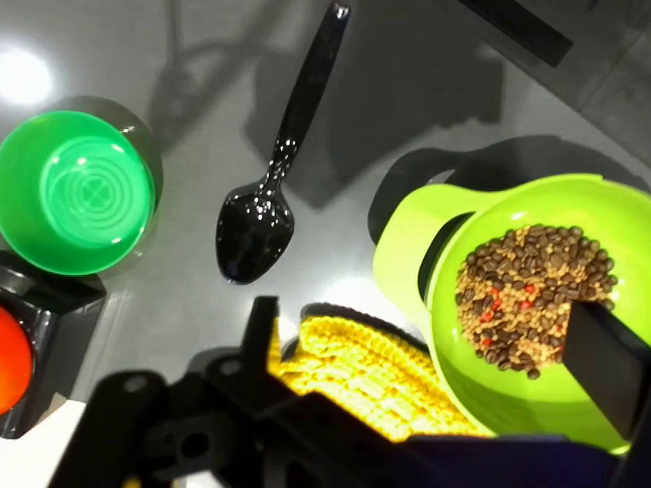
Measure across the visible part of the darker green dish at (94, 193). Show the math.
Physical size ≈ 12.1 cm
Edge pixels: (13, 249), (125, 137)
Size in the image = √((125 − 13)² + (249 − 137)²) = 158 px
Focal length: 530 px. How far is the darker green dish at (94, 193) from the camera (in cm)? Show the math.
Depth = focal length × physical size / size in the image = 530 × 12.1 / 158 = 40.6 cm
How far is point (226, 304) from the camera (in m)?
0.45
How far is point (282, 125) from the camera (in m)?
0.42
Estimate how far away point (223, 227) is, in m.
0.43
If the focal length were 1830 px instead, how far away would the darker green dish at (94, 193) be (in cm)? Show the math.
Depth = focal length × physical size / size in the image = 1830 × 12.1 / 158 = 140.1 cm
